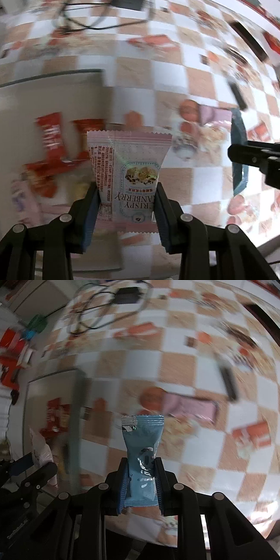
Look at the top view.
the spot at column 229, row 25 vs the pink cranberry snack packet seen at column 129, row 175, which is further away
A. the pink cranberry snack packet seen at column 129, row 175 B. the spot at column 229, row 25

B

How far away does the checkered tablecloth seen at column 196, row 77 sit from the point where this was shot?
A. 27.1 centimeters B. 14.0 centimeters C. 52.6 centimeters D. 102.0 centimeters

A

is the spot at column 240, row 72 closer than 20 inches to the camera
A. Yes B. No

A

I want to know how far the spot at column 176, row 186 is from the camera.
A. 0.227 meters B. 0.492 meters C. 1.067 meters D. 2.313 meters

A

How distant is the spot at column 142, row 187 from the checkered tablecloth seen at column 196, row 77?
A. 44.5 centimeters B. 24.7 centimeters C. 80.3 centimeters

B

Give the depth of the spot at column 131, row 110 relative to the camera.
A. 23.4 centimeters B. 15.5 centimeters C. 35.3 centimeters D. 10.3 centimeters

A

